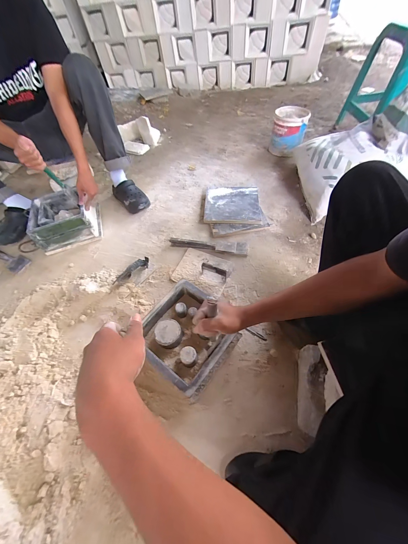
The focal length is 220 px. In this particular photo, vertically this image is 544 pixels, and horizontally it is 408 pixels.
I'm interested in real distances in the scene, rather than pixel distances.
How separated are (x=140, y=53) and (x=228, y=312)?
7.208 ft

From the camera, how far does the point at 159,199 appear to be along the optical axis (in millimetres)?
1098

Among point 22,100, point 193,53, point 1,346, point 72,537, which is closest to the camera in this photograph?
point 72,537

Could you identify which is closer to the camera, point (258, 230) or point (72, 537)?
point (72, 537)

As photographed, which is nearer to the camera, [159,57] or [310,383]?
[310,383]

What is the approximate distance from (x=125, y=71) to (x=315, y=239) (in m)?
2.043

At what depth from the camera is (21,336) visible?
715 millimetres

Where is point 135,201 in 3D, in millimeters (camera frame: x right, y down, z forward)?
(-304, -309, 983)

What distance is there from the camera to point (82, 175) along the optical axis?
0.858 metres

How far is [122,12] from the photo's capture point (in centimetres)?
146.2

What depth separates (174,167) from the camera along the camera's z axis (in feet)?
4.096

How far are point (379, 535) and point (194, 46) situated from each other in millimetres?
2440

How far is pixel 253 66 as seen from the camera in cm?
201.7

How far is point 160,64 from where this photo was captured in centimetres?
175.1

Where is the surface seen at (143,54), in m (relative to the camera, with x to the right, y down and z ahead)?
(-0.457, -1.646, 1.692)

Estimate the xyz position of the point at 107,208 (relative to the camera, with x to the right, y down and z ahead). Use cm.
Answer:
(-45.9, -30.3, 105.7)

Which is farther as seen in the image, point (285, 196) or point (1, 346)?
point (285, 196)

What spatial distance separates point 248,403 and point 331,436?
1.219ft

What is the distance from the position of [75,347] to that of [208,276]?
511 mm

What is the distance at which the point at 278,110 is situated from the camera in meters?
1.190

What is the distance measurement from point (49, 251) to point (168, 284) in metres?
0.536

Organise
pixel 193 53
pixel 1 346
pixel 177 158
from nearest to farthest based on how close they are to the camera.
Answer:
pixel 1 346 → pixel 177 158 → pixel 193 53

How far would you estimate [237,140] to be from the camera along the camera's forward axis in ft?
4.628
